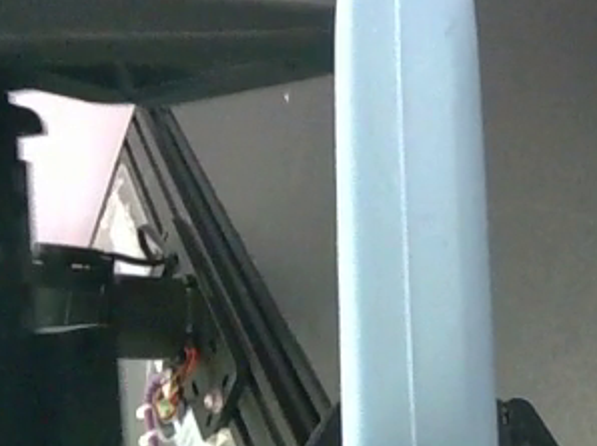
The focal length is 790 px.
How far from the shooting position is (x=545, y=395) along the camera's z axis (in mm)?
313

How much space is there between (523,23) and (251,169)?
0.28 metres

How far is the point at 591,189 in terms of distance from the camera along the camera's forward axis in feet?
0.99

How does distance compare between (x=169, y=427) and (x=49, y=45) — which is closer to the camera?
(x=49, y=45)

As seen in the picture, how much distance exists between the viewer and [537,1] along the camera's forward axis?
341 mm

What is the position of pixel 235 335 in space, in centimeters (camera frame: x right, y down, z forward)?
(-4.2, 7.7, 56.1)

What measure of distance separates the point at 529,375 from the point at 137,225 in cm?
52.4

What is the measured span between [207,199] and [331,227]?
200 millimetres

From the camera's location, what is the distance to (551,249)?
318 millimetres

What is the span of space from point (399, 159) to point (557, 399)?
26.3 cm

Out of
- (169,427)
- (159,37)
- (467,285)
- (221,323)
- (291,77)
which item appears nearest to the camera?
(467,285)

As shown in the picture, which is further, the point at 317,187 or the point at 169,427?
the point at 169,427

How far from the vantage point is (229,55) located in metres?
0.13

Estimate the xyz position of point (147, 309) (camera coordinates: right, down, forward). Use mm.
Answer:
(-107, 61, 590)

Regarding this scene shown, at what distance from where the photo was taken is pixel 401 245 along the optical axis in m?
0.07

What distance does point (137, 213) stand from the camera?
78.8cm

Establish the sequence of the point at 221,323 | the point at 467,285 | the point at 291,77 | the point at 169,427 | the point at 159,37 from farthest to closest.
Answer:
1. the point at 169,427
2. the point at 221,323
3. the point at 291,77
4. the point at 159,37
5. the point at 467,285

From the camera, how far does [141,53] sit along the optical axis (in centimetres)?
12.9

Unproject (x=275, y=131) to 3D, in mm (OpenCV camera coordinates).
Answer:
(-15, -66, 561)

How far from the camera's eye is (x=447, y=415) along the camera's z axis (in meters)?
0.07

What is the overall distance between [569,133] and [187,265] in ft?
1.26

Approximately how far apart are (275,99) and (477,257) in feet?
1.66

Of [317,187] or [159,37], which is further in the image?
[317,187]
